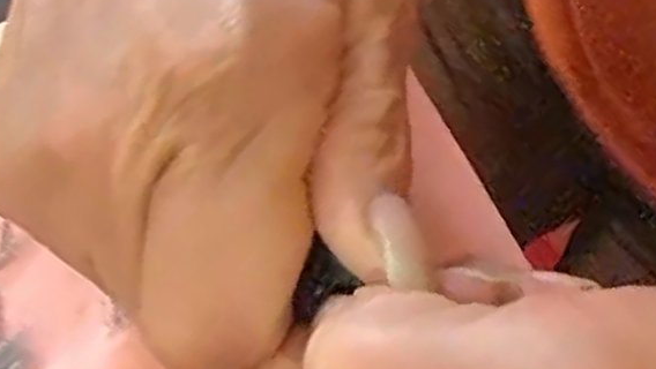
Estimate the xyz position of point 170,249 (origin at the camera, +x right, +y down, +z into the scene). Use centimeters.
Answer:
(-2.3, 1.0, 14.1)

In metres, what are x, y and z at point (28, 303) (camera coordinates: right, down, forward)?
(-0.067, 0.027, 0.222)

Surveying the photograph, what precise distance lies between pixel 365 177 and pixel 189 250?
0.096ft

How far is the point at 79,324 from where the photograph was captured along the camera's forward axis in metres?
0.217

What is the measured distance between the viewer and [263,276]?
0.138 meters

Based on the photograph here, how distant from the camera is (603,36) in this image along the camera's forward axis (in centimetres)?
31.5

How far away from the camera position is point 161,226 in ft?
0.462

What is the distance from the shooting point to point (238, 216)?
0.137m

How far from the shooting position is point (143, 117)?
14.0 centimetres

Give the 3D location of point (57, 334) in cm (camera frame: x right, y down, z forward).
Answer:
(-6.0, 3.4, 21.8)

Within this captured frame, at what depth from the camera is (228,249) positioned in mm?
137

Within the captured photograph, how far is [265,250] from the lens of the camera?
138 mm

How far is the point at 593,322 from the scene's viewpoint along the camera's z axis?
109 mm
